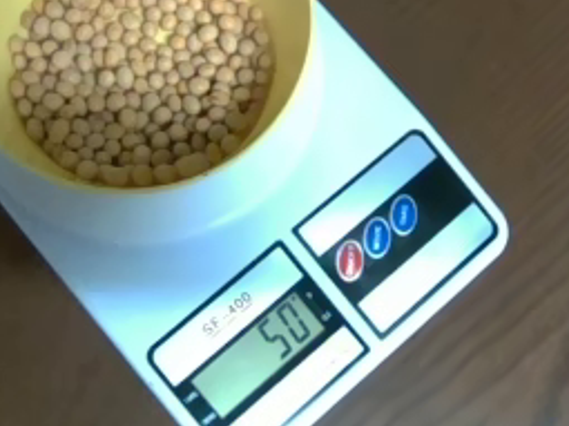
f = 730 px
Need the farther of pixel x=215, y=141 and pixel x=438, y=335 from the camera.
pixel x=438, y=335
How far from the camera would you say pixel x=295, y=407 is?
approximately 0.276m
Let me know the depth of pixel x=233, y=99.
approximately 0.262m
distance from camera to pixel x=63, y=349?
approximately 0.286m
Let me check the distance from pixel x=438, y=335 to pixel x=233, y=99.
approximately 0.130m
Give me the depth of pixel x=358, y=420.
approximately 0.292m
